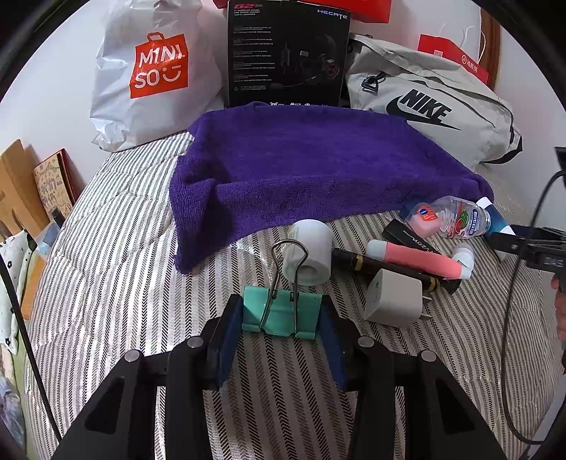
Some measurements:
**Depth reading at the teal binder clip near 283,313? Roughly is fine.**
107 millimetres

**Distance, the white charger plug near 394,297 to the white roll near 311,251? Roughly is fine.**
52 millimetres

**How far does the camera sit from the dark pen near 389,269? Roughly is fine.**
119 millimetres

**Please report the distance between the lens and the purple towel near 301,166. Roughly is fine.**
188 millimetres

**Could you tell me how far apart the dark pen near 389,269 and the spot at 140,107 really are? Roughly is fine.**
357 millimetres

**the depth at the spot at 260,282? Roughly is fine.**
129 millimetres

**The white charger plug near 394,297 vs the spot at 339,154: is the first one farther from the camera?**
No

